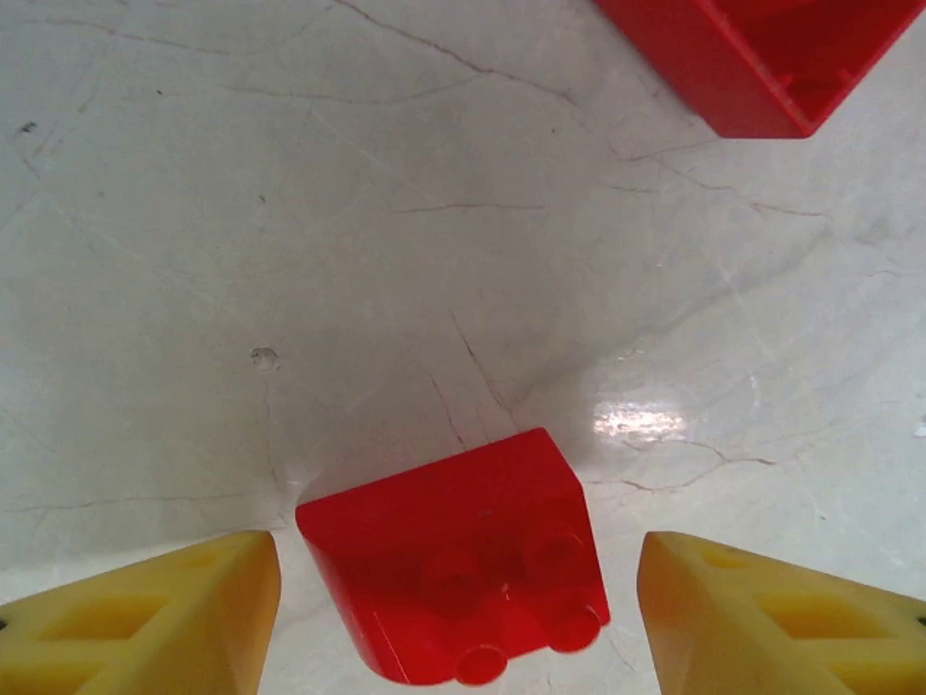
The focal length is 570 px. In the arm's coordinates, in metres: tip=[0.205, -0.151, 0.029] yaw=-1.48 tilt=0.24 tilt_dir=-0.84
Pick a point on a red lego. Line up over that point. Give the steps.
Red lego: at (457, 563)
Where the gripper would land: (459, 564)
Offset right in the image ≈ -0.002 m
Offset up in the image ≈ 0.004 m
Image right, in the arm's axes = (cos(yaw), sin(yaw)) = (cos(-1.48), sin(-1.48)) = (0.091, -0.996)
Image up, in the arm's axes = (-sin(yaw), cos(yaw)) = (0.996, 0.091)
Move = offset right · image right + offset up · image up = -0.002 · (0.091, -0.996) + 0.004 · (0.996, 0.091) = (0.004, 0.002) m
Goal = tip + move = (0.205, -0.151) + (0.004, 0.002) = (0.209, -0.149) m
Distance to move = √(0.004² + 0.002²) = 0.004 m
Already lined up (within 0.02 m)? 0.004 < 0.02, so yes
